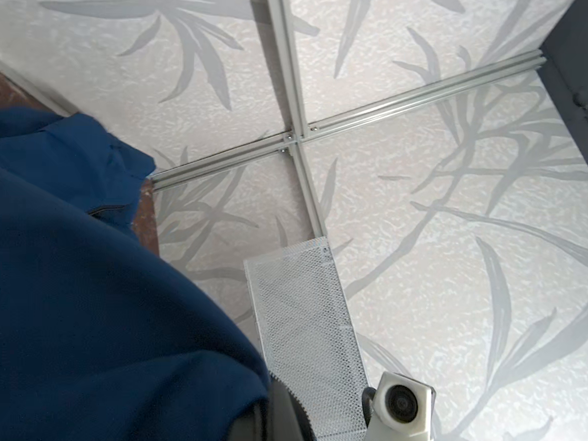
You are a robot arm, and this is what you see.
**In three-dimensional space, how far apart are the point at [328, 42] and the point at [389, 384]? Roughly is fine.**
around 54 centimeters

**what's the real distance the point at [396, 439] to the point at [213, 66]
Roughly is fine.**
around 56 centimeters

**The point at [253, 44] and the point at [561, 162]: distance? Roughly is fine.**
around 69 centimeters

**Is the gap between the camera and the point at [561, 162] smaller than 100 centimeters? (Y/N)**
Y

